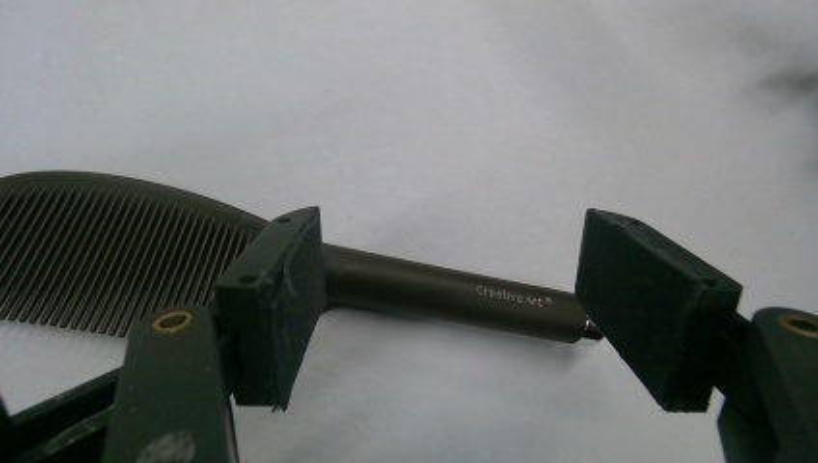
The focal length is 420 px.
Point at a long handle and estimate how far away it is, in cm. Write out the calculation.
Position in the image: (377, 282)
Edge pixels: (457, 320), (466, 273)
Size in the image = √((466 - 457)² + (320 - 273)²) = 48 px
True size ≈ 1.7 cm
Depth = focal length · true size / size in the image = 420 · 1.7 / 48 = 14.9 cm
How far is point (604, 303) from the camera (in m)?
0.094
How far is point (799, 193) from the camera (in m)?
0.265
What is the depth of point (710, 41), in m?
0.326
